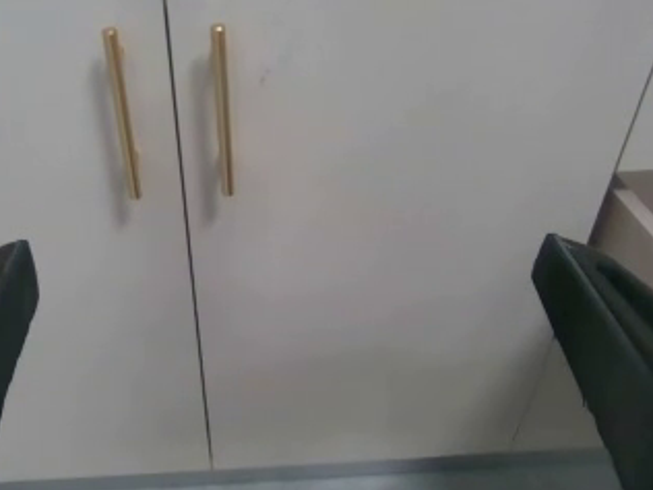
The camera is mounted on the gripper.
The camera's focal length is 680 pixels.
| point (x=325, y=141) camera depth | 23.8 in. |
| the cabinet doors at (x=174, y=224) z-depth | 24.9 in. |
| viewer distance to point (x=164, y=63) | 21.1 in. |
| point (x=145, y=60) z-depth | 21.0 in. |
